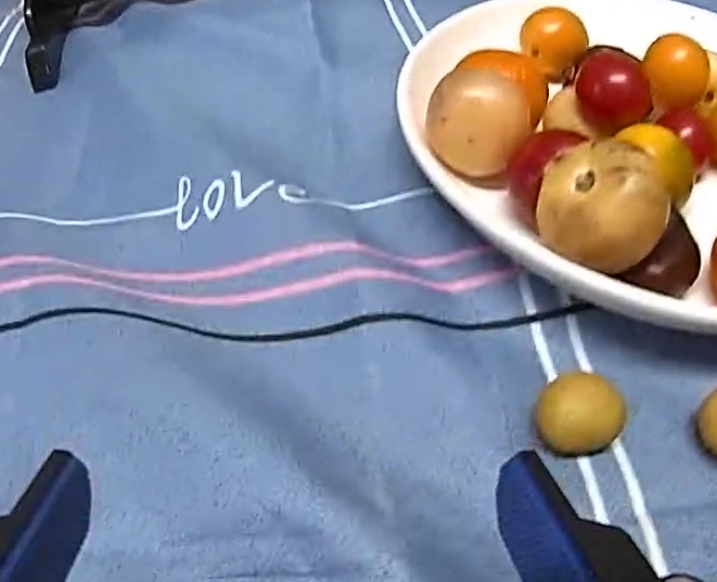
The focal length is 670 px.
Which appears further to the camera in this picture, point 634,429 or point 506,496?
point 634,429

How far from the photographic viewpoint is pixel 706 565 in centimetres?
16.9

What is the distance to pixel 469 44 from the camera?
12.85 inches

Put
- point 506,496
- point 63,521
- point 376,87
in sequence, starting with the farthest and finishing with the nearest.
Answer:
point 376,87 → point 506,496 → point 63,521

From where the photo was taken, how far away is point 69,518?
0.318 feet

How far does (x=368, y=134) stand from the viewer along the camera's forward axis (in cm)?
31.2

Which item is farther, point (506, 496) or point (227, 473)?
point (227, 473)

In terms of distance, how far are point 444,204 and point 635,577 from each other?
0.212m

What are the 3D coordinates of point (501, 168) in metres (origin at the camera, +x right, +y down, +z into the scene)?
(0.058, -0.049, 0.262)

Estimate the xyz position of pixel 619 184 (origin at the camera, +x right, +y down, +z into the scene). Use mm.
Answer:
(81, -32, 194)

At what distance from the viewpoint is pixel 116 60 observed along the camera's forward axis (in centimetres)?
39.3

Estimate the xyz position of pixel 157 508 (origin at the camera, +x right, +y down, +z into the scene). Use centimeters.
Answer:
(-6.0, 6.7, 18.8)

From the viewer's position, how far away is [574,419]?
0.188m

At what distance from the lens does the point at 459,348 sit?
0.226m

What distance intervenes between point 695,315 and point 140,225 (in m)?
0.222

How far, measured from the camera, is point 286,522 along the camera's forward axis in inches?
7.16

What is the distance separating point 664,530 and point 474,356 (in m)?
0.088

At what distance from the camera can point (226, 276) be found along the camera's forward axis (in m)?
0.253

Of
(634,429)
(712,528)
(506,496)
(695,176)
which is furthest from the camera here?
(695,176)

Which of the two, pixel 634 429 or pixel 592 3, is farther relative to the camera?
pixel 592 3

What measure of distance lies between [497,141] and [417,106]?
0.044 metres

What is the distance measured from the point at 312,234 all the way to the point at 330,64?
143 mm

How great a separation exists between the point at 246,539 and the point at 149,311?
3.91 inches
